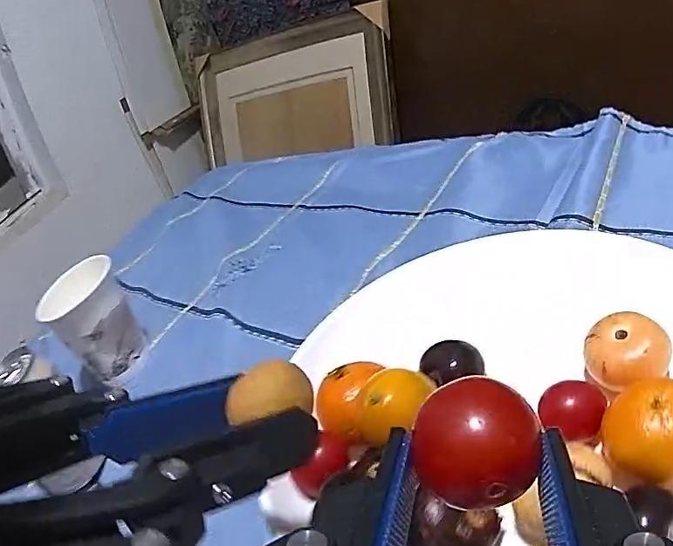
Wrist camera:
how about pixel x=367, y=499, is it farther than 20 cm from the camera
Answer yes or no.
Answer:
no
If you measured from the camera, would pixel x=347, y=333 or the red tomato seen at x=477, y=443 be closer?
Answer:
the red tomato seen at x=477, y=443
In terms of distance to the camera, which is greater: pixel x=375, y=530 or pixel x=634, y=464?
Answer:
pixel x=634, y=464
closer one? pixel x=420, y=83 / pixel x=104, y=426
Answer:
pixel x=104, y=426
What depth would a depth sensor at the camera report for pixel x=227, y=83? Round it.
Answer:
153 cm
